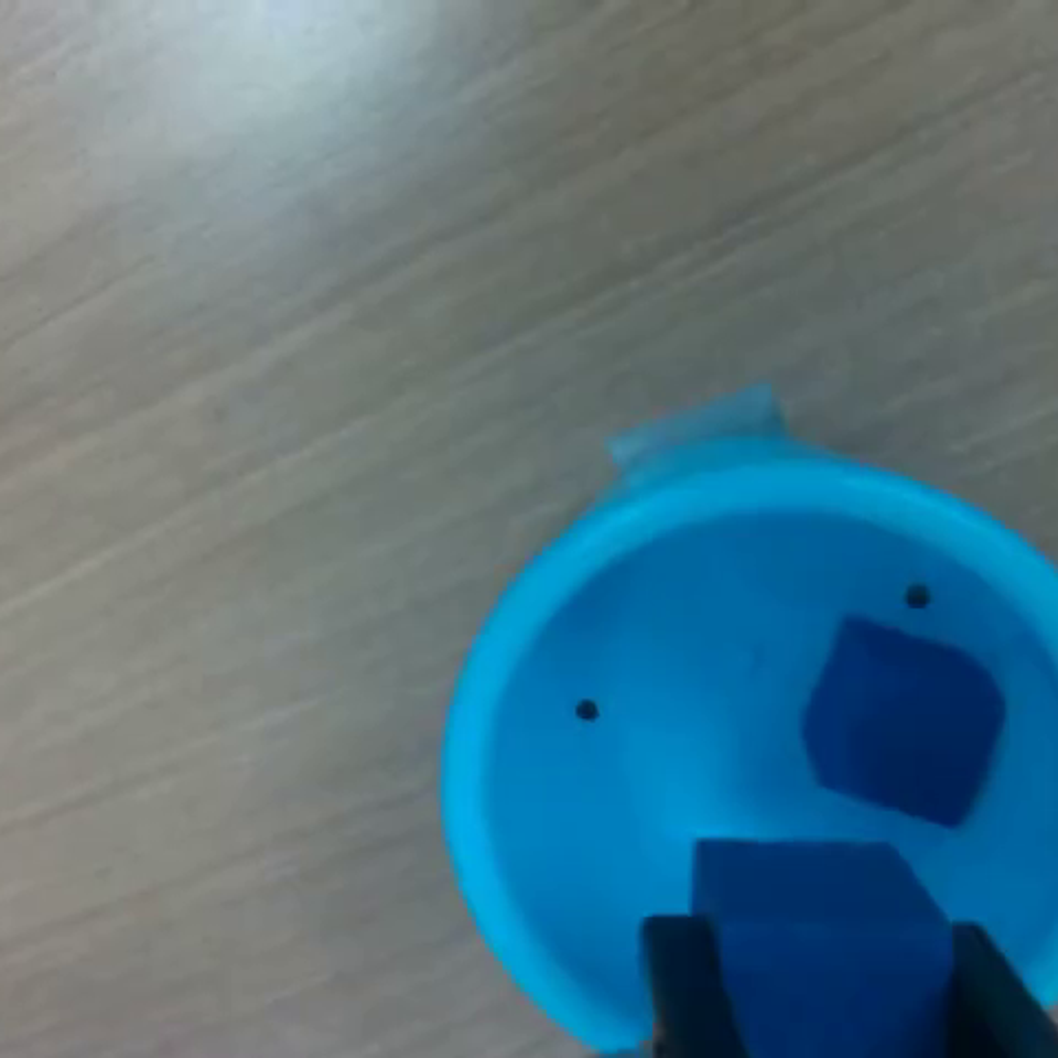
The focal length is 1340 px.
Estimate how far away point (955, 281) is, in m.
0.248
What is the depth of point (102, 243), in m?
0.259
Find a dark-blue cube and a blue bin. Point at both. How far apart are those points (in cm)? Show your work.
Dark-blue cube: at (902, 726), depth ~ 23.6 cm
Blue bin: at (638, 684), depth ~ 26.5 cm
Difference across the image ~ 4.4 cm
Depth difference = 26.5 - 23.6 = 2.9 cm
Straight-line distance = sqrt(difference across the image**2 + depth difference**2) = sqrt(4.4**2 + 2.9**2) = 5.3 cm
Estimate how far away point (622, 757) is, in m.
0.267
